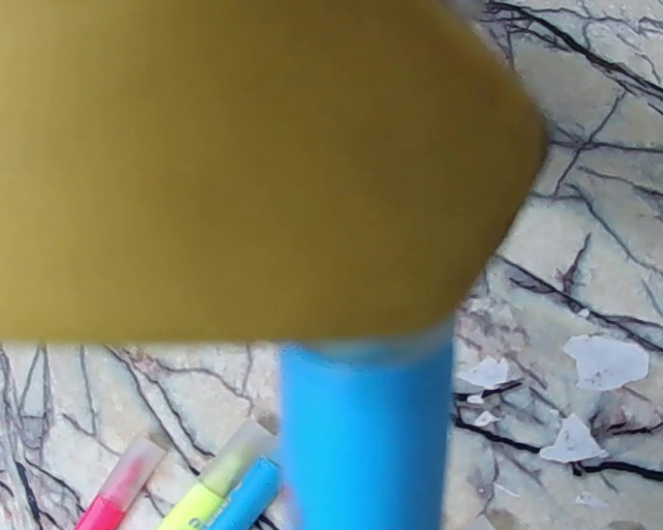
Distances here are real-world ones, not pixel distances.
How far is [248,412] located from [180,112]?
258 millimetres

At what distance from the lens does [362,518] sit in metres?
0.05

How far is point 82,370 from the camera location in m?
0.31

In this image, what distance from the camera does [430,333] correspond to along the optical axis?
0.05m

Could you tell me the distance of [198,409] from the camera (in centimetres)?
28.5

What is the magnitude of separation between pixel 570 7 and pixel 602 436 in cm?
24.9

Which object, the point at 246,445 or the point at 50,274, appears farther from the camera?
the point at 246,445

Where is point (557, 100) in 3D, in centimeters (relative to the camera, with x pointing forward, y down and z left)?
(31.4, -8.4, -11.6)

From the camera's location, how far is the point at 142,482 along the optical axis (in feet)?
0.89

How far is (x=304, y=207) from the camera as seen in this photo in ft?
0.12

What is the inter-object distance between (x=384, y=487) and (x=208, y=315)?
0.87 inches

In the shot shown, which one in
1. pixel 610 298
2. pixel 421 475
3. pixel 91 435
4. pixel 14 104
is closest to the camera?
pixel 14 104

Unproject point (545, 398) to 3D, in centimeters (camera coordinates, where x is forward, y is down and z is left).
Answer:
(24.7, 5.5, -8.4)

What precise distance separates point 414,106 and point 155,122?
15mm

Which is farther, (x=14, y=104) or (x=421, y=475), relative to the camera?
(x=421, y=475)

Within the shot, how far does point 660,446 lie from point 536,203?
0.413 ft

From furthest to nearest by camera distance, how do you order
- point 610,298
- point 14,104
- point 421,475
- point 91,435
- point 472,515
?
1. point 91,435
2. point 610,298
3. point 472,515
4. point 421,475
5. point 14,104

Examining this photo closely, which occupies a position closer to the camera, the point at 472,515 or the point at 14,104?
the point at 14,104

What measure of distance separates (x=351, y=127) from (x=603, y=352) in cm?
24.3

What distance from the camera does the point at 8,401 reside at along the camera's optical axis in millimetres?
313

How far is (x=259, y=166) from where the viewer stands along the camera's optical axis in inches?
1.39

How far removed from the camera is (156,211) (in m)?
0.03

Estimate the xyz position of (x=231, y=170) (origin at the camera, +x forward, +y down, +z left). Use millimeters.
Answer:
(35, -5, 5)
